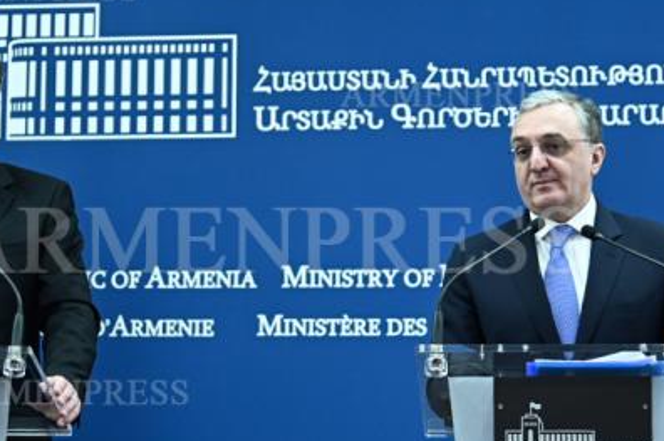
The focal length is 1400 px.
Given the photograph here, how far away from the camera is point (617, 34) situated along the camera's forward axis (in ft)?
13.6

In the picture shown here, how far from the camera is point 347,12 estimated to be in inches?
165

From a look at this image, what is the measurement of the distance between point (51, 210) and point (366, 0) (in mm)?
1369

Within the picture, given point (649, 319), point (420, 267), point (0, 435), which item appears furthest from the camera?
point (420, 267)

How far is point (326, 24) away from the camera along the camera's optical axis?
4203mm

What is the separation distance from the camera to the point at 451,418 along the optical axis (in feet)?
8.14

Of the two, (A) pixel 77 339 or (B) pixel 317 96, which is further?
(B) pixel 317 96

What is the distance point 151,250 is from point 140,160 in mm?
279

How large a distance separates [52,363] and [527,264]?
3.47 feet

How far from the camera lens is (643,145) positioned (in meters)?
4.08

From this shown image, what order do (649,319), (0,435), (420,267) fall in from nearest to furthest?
1. (0,435)
2. (649,319)
3. (420,267)

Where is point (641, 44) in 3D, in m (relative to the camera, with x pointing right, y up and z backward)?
(0.90, 0.51, -4.12)

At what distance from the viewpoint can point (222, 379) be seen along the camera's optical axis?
4.11m

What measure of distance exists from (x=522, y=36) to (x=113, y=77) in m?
1.23

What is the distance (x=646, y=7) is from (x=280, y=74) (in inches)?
42.8

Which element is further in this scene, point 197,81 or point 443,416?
point 197,81

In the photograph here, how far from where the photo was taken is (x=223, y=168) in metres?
4.19

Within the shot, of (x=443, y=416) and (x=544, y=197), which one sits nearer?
(x=443, y=416)

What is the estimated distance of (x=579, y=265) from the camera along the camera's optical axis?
123 inches

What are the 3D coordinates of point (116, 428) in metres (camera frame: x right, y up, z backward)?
(-0.64, -0.61, -4.10)

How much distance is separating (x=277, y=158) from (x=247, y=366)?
2.05ft

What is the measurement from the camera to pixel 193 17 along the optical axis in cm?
424

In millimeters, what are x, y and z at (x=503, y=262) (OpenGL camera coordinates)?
(381, -93, -3124)
